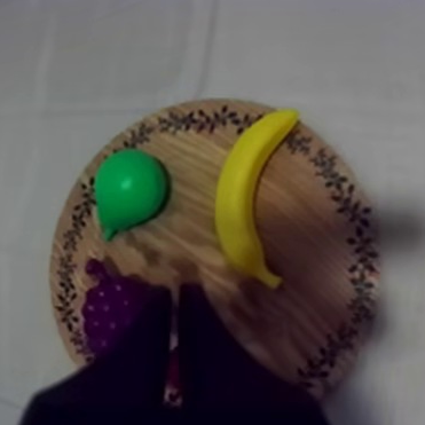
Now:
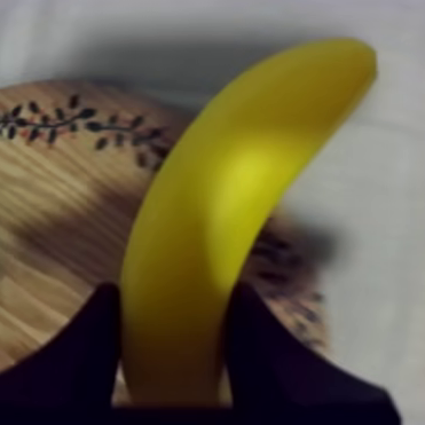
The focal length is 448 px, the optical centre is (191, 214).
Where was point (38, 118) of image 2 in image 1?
[203, 118]
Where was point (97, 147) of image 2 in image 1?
[238, 132]
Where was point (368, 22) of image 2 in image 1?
[387, 59]
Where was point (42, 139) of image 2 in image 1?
[206, 129]
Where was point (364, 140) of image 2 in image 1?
[390, 124]
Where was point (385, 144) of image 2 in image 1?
[403, 126]
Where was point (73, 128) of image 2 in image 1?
[224, 123]
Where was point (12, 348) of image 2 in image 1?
[173, 260]
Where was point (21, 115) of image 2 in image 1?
[193, 117]
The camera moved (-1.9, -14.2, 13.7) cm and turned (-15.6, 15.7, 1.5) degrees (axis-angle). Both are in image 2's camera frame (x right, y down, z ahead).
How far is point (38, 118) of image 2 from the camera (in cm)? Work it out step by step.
In image 1: (203, 118)
Lens distortion: too large to triangulate
Estimated depth ≈ 21.5 cm
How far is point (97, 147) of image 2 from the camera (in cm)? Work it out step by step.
In image 1: (238, 132)
Lens distortion: small
Corrected for the turn = (238, 132) rotated by (15.6, -15.7, -1.5) degrees = (108, -6)
Parallax in y = -6 - 147 = -153 px
Pixels from centre = -6 - 214 = -220 px
Depth = (focal length × move down - pixels from centre × move ahead) / parallax = (448 × (-14.2) - (-220) × 13.7) / (-153) = (-6361.6 - (-3014)) / (-153) = -3347.6 / (-153) = 21.9 cm
